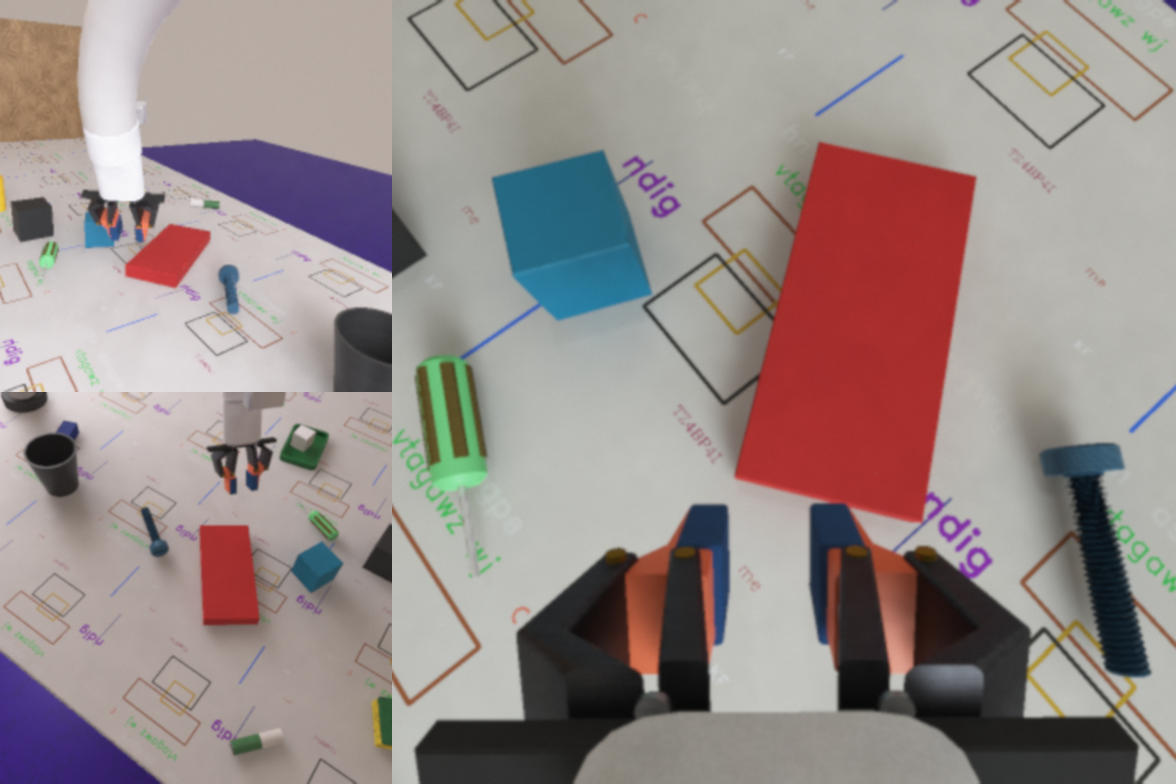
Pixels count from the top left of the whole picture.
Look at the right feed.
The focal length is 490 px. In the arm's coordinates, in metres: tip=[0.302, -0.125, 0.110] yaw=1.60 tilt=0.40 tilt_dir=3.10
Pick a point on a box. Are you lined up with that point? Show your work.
Box: pixel (861, 335)
Where the gripper would land: (762, 533)
Gap right in the image ≈ 0.045 m
Gap up in the image ≈ 0.087 m
Image right, in the arm's axes = (cos(yaw), sin(yaw)) = (cos(1.60), sin(1.60)) = (-0.029, 1.000)
Image up, in the arm's axes = (-sin(yaw), cos(yaw)) = (-1.000, -0.029)
Move = gap right * image right + gap up * image up = 0.045 * (-0.029, 1.000) + 0.087 * (-1.000, -0.029) = (-0.088, 0.042) m
Target = tip + move = (0.302, -0.125) + (-0.088, 0.042) = (0.214, -0.083) m
Distance to move = sqrt((-0.088)^2 + 0.042^2) = 0.098 m
Lined up (within 0.02 m)? 0.098 >= 0.02, so no
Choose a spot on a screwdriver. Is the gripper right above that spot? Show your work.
Screwdriver: pixel (453, 433)
Where the gripper would land: (762, 533)
Gap right in the image ≈ -0.131 m
Gap up in the image ≈ 0.043 m
Image right, in the arm's axes = (cos(yaw), sin(yaw)) = (cos(1.60), sin(1.60)) = (-0.029, 1.000)
Image up, in the arm's axes = (-sin(yaw), cos(yaw)) = (-1.000, -0.029)
Move = gap right * image right + gap up * image up = -0.131 * (-0.029, 1.000) + 0.043 * (-1.000, -0.029) = (-0.039, -0.132) m
Target = tip + move = (0.302, -0.125) + (-0.039, -0.132) = (0.263, -0.257) m
Distance to move = sqrt((-0.039)^2 + (-0.132)^2) = 0.138 m
Lined up (within 0.02 m)? 0.138 >= 0.02, so no
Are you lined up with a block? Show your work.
Block: pixel (570, 236)
Where the gripper would land: (762, 533)
Gap right in the image ≈ -0.079 m
Gap up in the image ≈ 0.119 m
Image right, in the arm's axes = (cos(yaw), sin(yaw)) = (cos(1.60), sin(1.60)) = (-0.029, 1.000)
Image up, in the arm's axes = (-sin(yaw), cos(yaw)) = (-1.000, -0.029)
Move = gap right * image right + gap up * image up = -0.079 * (-0.029, 1.000) + 0.119 * (-1.000, -0.029) = (-0.117, -0.082) m
Target = tip + move = (0.302, -0.125) + (-0.117, -0.082) = (0.185, -0.207) m
Distance to move = sqrt((-0.117)^2 + (-0.082)^2) = 0.143 m
Lined up (within 0.02 m)? 0.143 >= 0.02, so no
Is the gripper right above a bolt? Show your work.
Bolt: pixel (1101, 553)
Where the gripper would land: (762, 533)
Gap right in the image ≈ 0.138 m
Gap up in the image ≈ -0.007 m
Image right, in the arm's axes = (cos(yaw), sin(yaw)) = (cos(1.60), sin(1.60)) = (-0.029, 1.000)
Image up, in the arm's axes = (-sin(yaw), cos(yaw)) = (-1.000, -0.029)
Move = gap right * image right + gap up * image up = 0.138 * (-0.029, 1.000) + (-0.007) * (-1.000, -0.029) = (0.003, 0.138) m
Target = tip + move = (0.302, -0.125) + (0.003, 0.138) = (0.305, 0.013) m
Distance to move = sqrt(0.003^2 + 0.138^2) = 0.138 m
Lined up (within 0.02 m)? 0.138 >= 0.02, so no
